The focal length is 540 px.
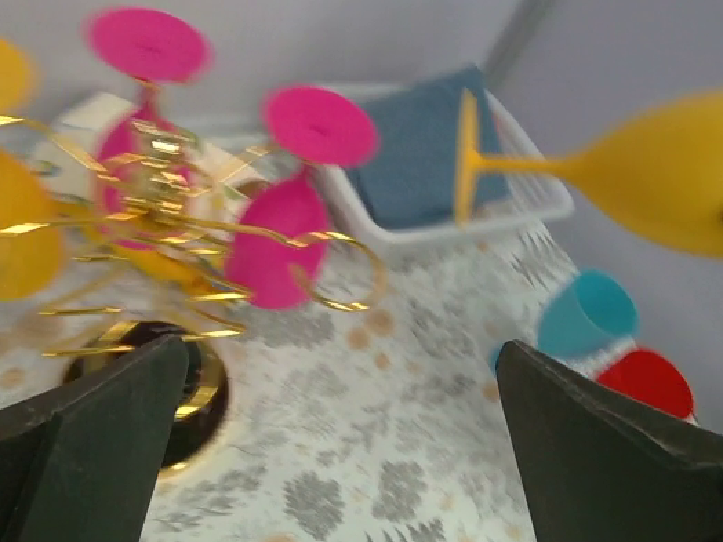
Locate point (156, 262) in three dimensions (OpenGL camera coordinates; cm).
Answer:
(-21.8, 0.9, -56.3)

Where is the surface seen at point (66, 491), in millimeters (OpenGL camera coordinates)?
(-49, -37, -86)

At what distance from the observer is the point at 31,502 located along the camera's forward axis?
0.08m

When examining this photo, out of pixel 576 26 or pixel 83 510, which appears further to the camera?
pixel 576 26

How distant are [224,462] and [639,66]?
2.480 ft

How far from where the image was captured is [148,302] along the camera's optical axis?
0.56m

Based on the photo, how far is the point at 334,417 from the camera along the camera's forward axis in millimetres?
563

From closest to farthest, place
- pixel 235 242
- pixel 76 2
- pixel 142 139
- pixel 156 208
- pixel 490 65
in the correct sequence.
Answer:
pixel 142 139 < pixel 156 208 < pixel 235 242 < pixel 76 2 < pixel 490 65

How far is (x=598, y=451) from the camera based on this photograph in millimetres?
91

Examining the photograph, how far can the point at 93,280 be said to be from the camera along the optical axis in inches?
21.97

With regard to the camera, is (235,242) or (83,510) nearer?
(83,510)

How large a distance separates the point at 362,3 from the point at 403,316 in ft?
1.38

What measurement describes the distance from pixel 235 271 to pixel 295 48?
1.407 feet

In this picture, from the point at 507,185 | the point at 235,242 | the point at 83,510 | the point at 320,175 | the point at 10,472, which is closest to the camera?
the point at 10,472

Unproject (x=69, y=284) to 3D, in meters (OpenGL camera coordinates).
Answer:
(-0.304, -0.014, -0.547)

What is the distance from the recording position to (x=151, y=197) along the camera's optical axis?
0.903 feet

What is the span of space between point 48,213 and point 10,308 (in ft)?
0.69

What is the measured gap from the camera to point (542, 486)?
0.12 meters

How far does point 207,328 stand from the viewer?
0.57 m

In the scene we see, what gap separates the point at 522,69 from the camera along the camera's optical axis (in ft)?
3.05

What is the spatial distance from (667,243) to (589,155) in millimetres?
58

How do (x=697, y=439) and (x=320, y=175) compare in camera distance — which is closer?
(x=697, y=439)

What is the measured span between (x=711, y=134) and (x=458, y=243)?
1.706 ft
